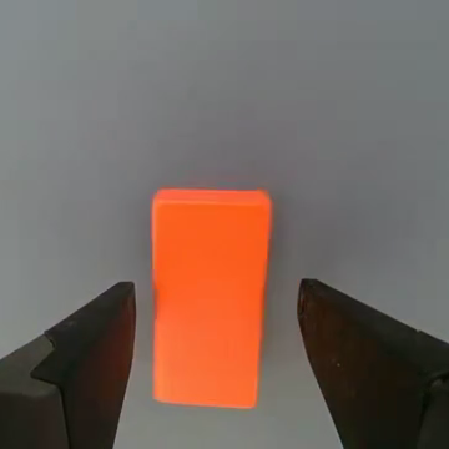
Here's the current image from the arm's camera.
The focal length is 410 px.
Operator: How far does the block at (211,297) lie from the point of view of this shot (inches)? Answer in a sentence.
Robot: Looking through the camera, the block at (211,297) is about 4.4 inches away.
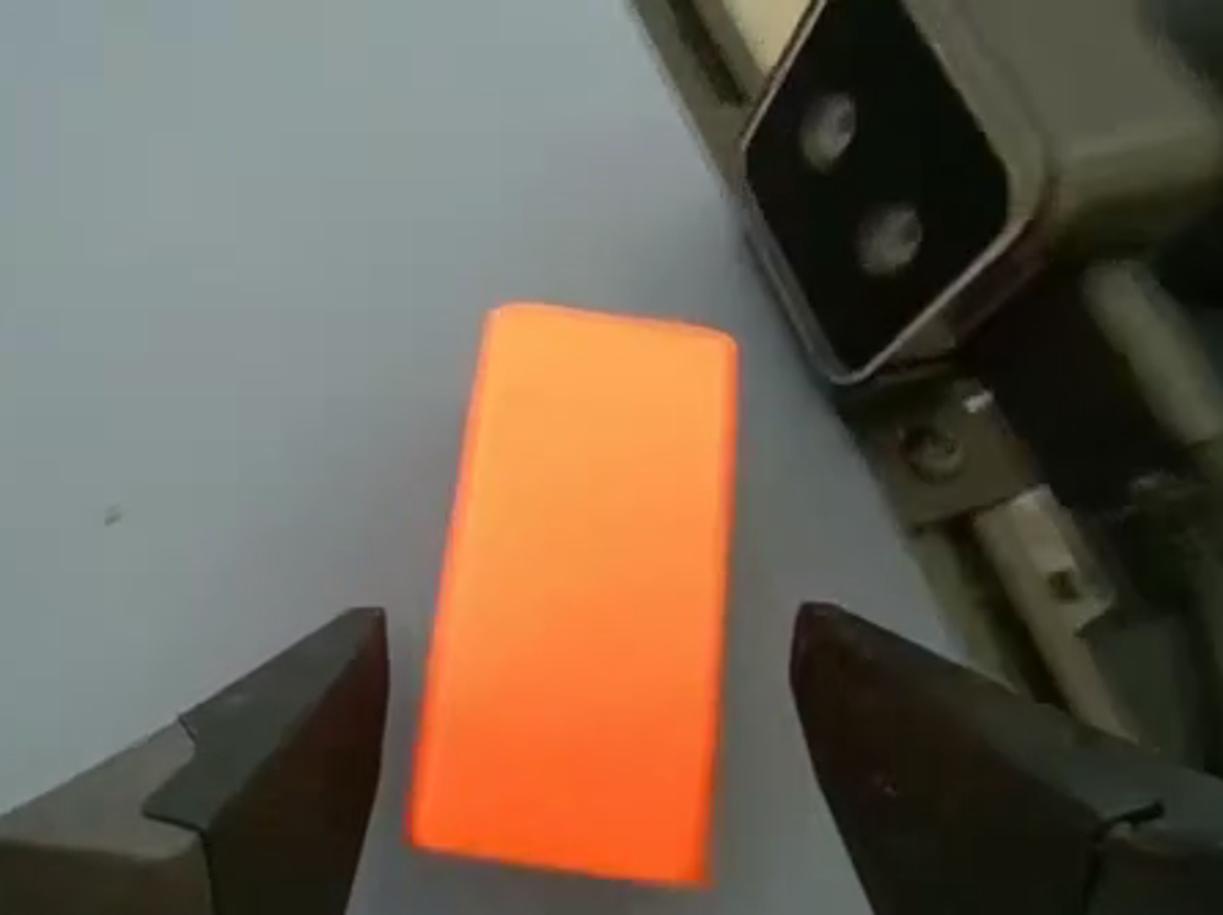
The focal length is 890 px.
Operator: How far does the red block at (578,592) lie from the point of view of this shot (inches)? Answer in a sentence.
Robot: Looking through the camera, the red block at (578,592) is about 3.7 inches away.
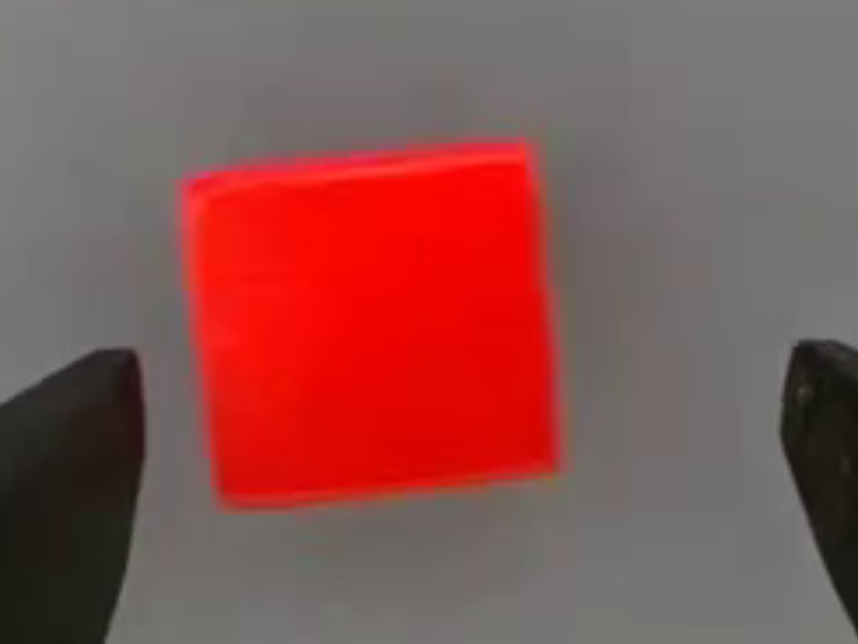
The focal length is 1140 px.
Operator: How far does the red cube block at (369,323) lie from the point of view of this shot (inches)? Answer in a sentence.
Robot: Looking through the camera, the red cube block at (369,323) is about 4.0 inches away.
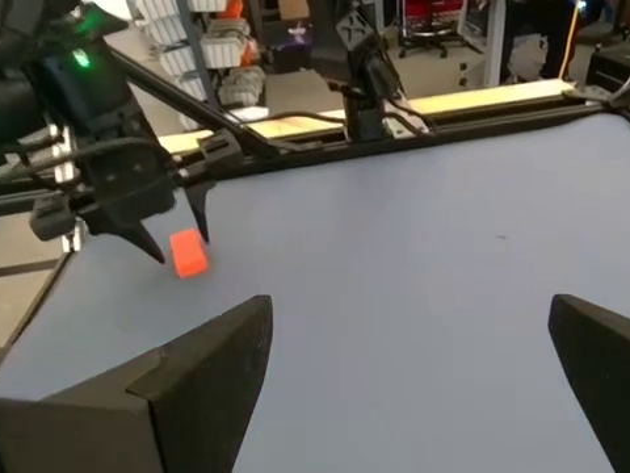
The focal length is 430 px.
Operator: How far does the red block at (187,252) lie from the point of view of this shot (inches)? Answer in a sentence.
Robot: Looking through the camera, the red block at (187,252) is about 16.6 inches away.
